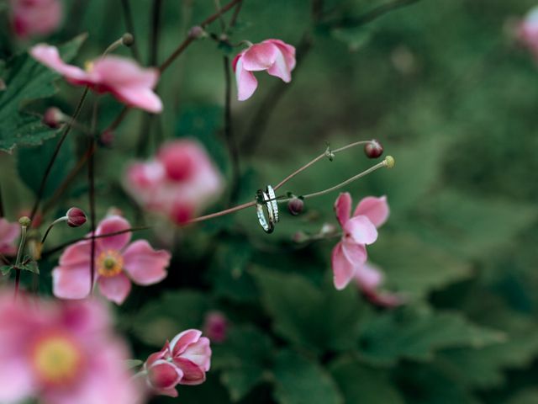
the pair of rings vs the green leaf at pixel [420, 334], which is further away The green leaf is the more distant one.
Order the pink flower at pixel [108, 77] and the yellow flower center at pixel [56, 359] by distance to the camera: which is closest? Going with the yellow flower center.
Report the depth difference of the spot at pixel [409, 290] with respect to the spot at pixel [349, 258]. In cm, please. Roughly 26.3cm farther from the camera.
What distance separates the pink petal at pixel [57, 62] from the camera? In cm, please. It's roughly 37.9cm from the lens.
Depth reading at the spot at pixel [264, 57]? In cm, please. Depth: 44.1cm.
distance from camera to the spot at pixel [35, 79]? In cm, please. Close to 46.8cm.
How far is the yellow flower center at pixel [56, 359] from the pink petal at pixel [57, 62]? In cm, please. About 12.4cm, straight-line.
